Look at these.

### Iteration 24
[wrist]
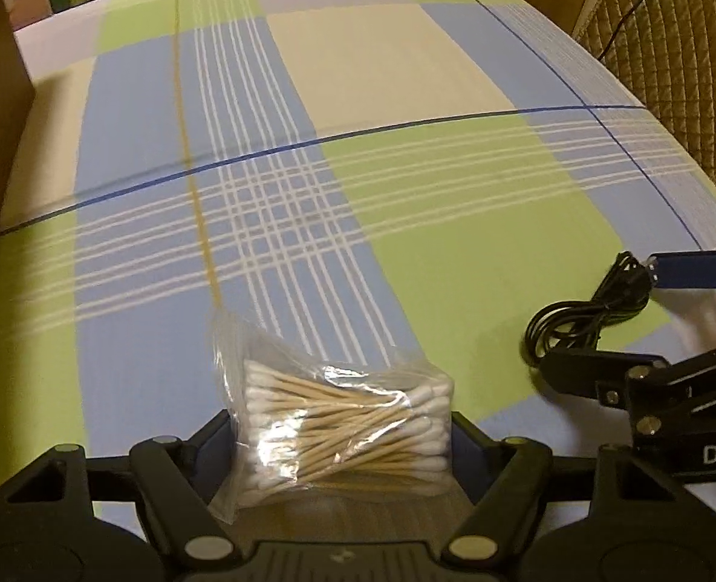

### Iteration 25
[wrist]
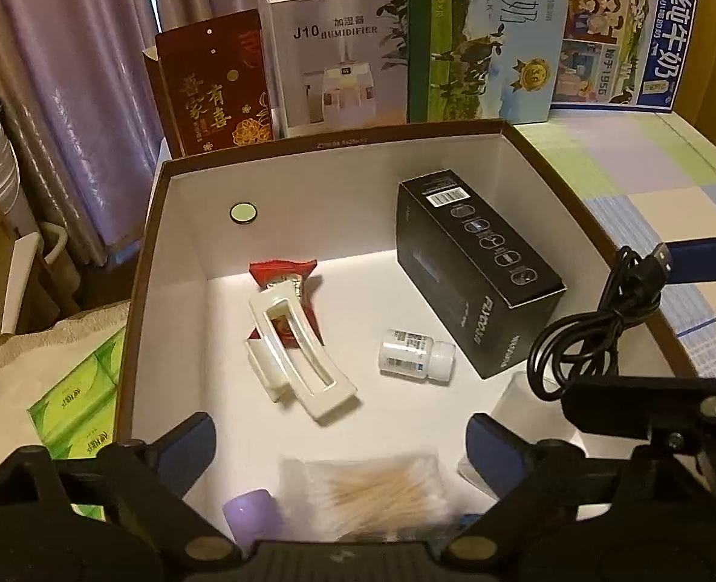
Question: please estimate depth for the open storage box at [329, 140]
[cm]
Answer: 29.2 centimetres

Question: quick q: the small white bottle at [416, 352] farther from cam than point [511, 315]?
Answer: yes

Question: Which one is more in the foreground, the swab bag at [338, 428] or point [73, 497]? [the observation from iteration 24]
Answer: point [73, 497]

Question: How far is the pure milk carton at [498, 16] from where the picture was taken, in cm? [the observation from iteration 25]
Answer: 40.3 centimetres

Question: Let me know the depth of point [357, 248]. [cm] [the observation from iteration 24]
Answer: 21.5 centimetres

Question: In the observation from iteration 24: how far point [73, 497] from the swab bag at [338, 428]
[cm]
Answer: 8.5 centimetres

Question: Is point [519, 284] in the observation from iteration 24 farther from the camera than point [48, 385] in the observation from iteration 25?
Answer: no

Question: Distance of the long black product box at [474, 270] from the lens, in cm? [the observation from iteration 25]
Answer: 25.7 centimetres

